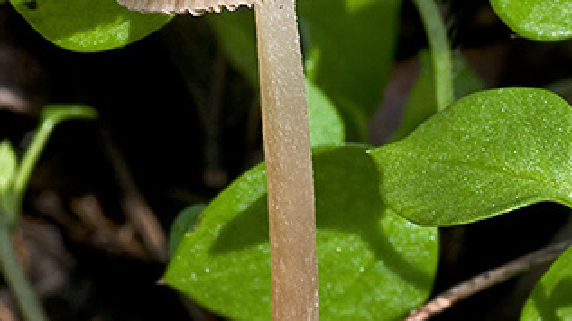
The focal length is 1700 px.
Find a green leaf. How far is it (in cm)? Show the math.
Location: (347, 249)
Opposite edges: (174, 256), (437, 249)
Size in the image = √((437 − 174)² + (256 − 249)²) = 263 px
Physical size ≈ 1.8 cm
Distance = focal length × physical size ÷ size in the image = 1700 × 1.8 ÷ 263 = 11.6 cm
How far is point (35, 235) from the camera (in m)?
0.155
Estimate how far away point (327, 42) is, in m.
0.135
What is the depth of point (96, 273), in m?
0.153
